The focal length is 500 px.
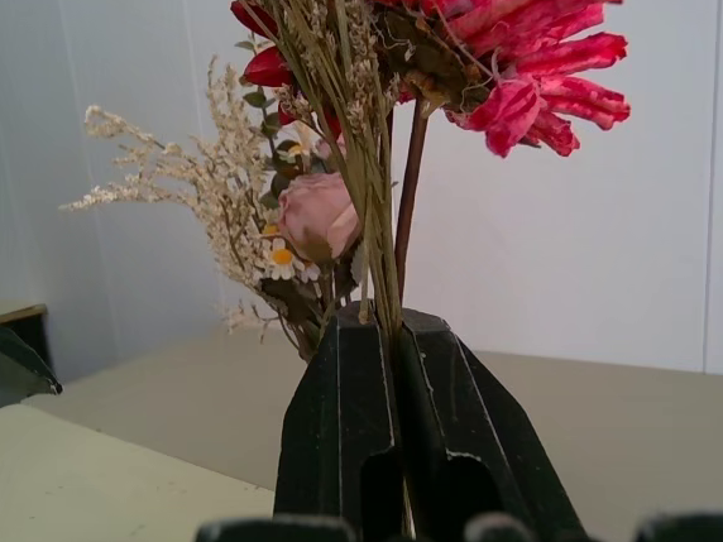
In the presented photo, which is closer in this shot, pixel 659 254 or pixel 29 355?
pixel 29 355

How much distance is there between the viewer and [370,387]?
67 millimetres

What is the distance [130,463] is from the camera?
1.717 ft

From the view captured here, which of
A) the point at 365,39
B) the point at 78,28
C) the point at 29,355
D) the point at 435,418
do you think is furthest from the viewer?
the point at 78,28

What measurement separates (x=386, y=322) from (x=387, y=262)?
0.012 metres

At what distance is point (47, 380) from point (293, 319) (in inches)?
4.12

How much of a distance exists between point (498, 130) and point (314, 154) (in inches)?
6.57

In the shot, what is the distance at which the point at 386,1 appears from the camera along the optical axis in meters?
0.094

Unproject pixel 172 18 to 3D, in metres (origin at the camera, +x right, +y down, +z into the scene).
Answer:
(-0.306, -0.410, 0.796)

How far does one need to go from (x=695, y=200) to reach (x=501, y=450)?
25.30 inches

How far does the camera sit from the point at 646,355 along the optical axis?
636 millimetres

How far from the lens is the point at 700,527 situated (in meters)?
0.047

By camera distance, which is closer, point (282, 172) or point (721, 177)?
point (282, 172)

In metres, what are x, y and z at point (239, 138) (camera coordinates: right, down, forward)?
(-0.060, -0.066, 0.245)

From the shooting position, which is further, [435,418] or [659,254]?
[659,254]

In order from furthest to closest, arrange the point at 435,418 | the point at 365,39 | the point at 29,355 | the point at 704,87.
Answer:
the point at 704,87, the point at 29,355, the point at 365,39, the point at 435,418

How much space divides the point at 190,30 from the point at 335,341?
85.6cm

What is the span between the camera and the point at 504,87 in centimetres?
9.8

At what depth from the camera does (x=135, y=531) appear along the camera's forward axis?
16.29 inches

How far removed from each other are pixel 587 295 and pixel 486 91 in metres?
0.618

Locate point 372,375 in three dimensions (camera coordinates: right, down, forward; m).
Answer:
(0.001, 0.014, 0.068)

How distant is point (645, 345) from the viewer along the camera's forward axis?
2.081 feet

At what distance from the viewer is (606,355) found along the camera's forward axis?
25.88 inches
